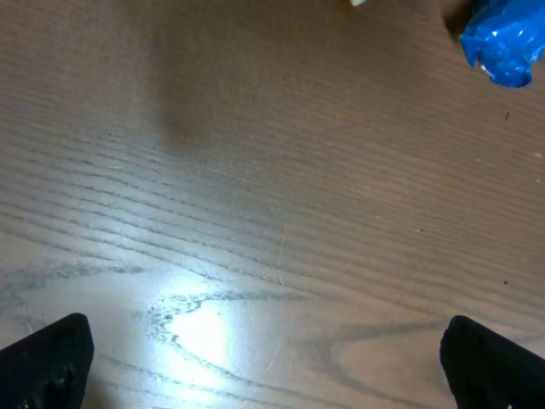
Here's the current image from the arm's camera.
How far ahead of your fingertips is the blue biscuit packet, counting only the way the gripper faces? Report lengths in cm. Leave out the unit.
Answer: 13.3
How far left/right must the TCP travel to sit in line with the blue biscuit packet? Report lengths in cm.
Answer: right 12.6
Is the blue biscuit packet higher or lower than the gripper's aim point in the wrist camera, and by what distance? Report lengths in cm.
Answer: up 7.2
